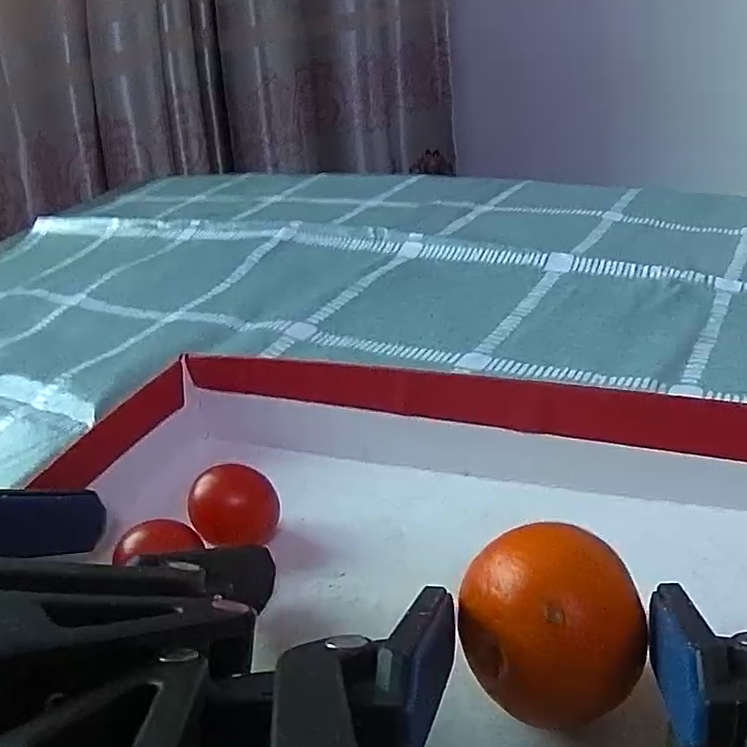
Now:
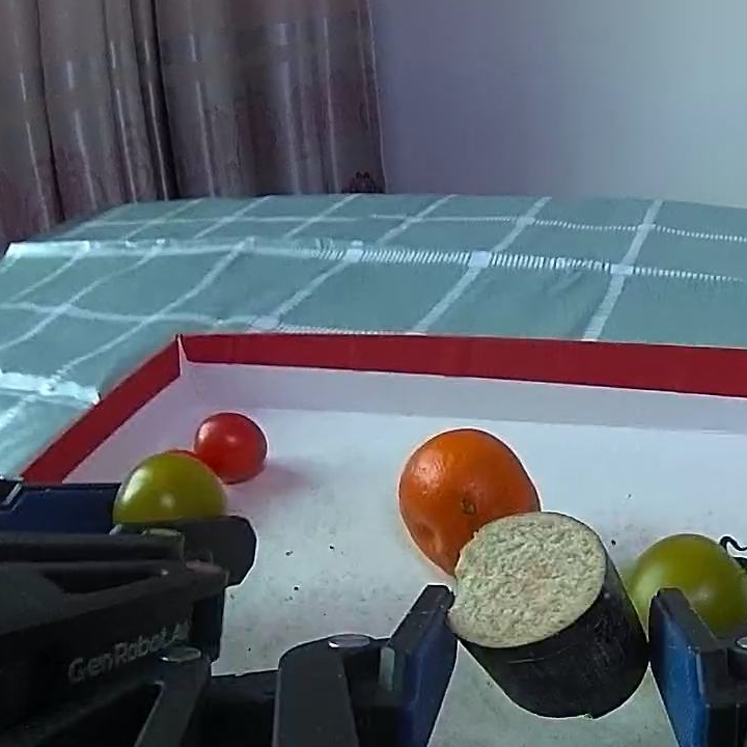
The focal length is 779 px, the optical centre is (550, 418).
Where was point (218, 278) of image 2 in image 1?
[252, 271]
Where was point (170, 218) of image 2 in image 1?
[213, 194]
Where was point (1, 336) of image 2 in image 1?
[7, 329]
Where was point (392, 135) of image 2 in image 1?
[465, 111]
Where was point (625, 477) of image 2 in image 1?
[746, 588]
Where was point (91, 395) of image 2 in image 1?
[87, 416]
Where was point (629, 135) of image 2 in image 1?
[718, 122]
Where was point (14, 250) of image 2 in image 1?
[39, 225]
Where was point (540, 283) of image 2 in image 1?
[632, 297]
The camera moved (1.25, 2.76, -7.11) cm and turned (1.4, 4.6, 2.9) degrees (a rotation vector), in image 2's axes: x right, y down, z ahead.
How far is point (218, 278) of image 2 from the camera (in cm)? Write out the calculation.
Same point in image 1: (252, 271)
Lens distortion: too large to triangulate
Estimated depth ~ 47.7 cm
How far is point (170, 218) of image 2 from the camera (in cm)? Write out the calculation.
Same point in image 1: (213, 194)
Lens distortion: too large to triangulate
Estimated depth ~ 63.8 cm
